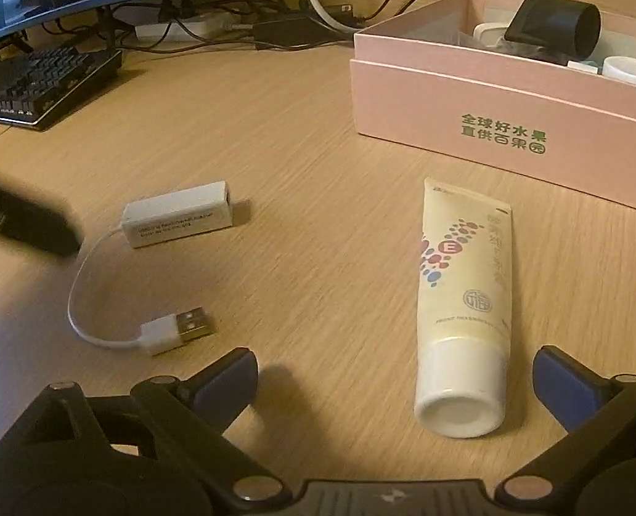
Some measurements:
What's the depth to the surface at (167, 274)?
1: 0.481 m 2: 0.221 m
2: 0.221 m
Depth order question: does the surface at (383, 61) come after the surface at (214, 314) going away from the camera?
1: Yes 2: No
1: Yes
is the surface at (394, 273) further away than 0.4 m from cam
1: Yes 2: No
2: No
